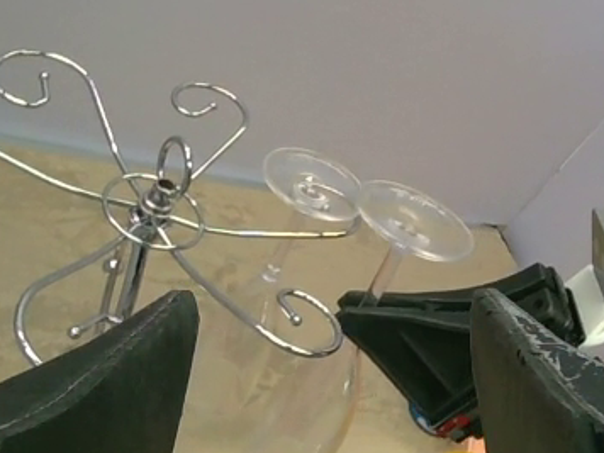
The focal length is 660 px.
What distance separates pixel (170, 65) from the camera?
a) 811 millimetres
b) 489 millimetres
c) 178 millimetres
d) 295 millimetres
a) 811 millimetres
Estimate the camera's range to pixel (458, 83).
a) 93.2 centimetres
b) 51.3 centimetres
a) 93.2 centimetres
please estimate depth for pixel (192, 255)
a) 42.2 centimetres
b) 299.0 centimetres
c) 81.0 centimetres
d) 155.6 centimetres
c) 81.0 centimetres
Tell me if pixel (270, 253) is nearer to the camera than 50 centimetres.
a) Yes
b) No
b) No
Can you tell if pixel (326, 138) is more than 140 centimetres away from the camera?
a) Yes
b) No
b) No
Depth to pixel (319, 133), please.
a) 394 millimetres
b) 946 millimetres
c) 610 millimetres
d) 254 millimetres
b) 946 millimetres
